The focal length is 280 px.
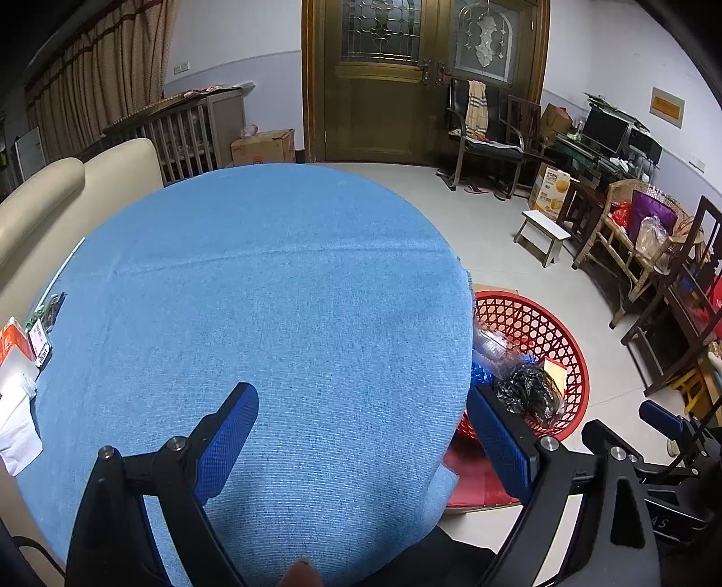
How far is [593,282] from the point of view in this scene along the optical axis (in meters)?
1.331

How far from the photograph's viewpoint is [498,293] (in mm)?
388

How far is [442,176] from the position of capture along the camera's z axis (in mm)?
2230

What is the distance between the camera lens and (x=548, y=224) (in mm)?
1337

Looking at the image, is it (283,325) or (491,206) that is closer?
(283,325)

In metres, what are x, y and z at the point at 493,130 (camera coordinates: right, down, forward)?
(1.250, -1.670, 1.964)

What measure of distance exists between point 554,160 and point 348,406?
2955 mm

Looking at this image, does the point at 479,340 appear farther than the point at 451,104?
No

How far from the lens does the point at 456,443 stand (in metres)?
0.364

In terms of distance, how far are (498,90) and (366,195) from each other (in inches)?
97.75

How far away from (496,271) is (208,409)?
1457 millimetres

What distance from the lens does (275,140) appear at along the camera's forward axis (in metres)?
1.796

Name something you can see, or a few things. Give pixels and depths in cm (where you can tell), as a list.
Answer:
- blue cloth (271,294): 30.5 cm
- cream sofa (54,194)
- orange packet (11,339)

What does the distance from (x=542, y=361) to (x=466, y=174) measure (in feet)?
8.264

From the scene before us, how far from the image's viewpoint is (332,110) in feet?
6.684

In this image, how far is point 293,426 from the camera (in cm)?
20.5

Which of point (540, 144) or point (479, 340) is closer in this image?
point (479, 340)

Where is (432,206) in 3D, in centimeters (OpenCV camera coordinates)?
(51.2, -72.3, 179.9)
